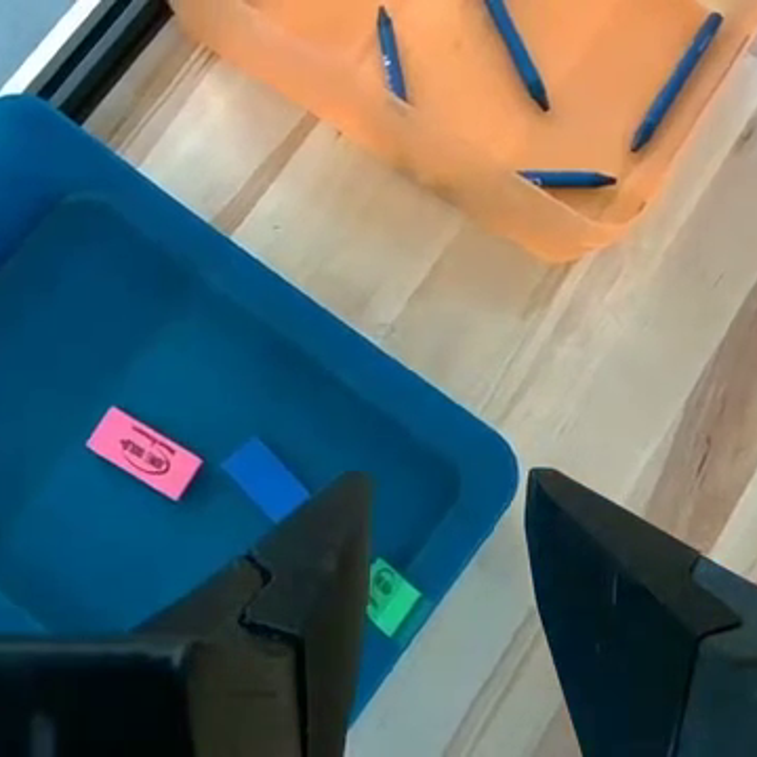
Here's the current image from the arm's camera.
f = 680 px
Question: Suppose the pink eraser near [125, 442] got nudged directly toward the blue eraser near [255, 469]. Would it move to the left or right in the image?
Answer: Right

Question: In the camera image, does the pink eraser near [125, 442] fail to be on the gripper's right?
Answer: Yes

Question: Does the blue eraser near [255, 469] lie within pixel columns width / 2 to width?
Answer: No

